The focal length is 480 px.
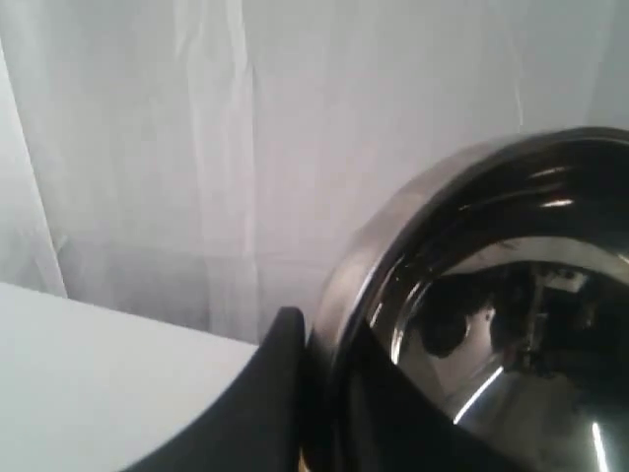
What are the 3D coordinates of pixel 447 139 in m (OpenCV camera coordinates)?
(0.112, -0.082, 0.407)

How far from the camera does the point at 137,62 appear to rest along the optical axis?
1.483 feet

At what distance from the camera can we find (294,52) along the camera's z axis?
40.6cm

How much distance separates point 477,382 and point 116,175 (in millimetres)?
465

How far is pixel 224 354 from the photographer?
1.643 feet

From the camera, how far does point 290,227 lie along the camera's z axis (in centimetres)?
49.7

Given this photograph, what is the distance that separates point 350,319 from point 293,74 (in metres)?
0.36

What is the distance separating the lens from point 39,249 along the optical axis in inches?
24.15

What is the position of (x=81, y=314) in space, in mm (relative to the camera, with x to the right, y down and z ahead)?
(-254, 86, 538)

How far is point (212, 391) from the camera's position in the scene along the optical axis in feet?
1.50

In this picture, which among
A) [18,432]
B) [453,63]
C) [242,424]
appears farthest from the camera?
[18,432]

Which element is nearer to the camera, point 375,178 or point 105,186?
point 375,178

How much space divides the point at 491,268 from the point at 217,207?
15.15 inches

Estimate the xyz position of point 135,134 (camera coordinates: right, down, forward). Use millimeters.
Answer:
(-182, -104, 492)

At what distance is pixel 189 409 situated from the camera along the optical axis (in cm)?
44.4

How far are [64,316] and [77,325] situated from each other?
0.02 metres

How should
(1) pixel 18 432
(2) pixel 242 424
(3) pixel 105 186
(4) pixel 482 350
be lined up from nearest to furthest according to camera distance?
(2) pixel 242 424 → (4) pixel 482 350 → (1) pixel 18 432 → (3) pixel 105 186

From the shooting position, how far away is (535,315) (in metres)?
0.16

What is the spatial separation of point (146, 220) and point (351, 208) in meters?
0.24

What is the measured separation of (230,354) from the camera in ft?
1.65

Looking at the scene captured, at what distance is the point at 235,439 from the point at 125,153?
19.35 inches

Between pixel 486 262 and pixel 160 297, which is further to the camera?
pixel 160 297

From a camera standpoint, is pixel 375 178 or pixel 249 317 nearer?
pixel 375 178
